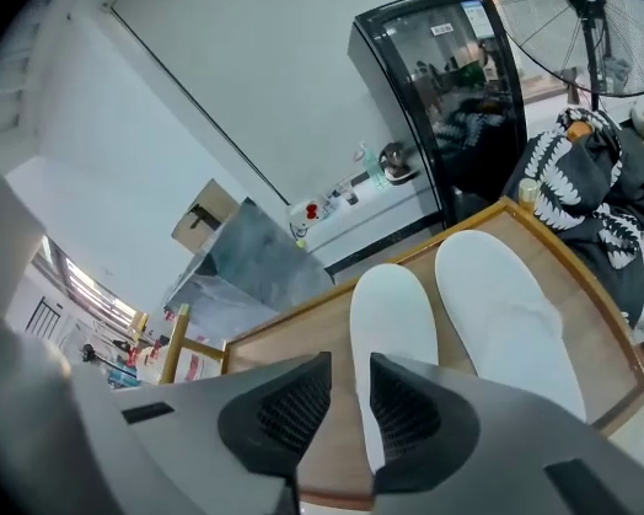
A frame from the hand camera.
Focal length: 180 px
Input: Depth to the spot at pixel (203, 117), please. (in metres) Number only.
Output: 0.868
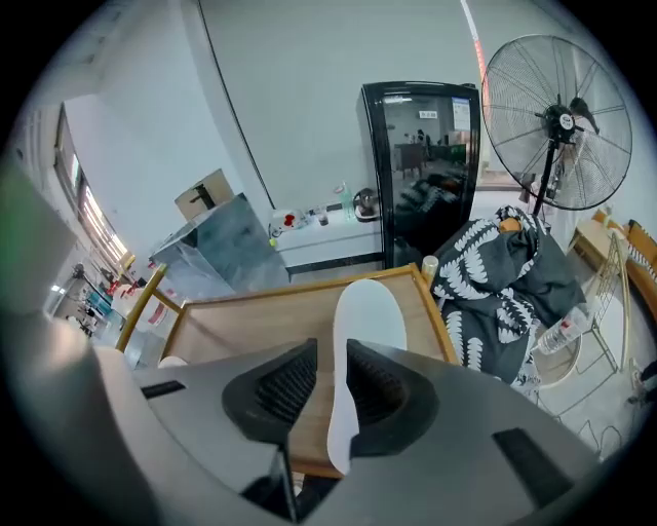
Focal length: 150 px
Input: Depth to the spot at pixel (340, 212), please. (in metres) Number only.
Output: 1.185
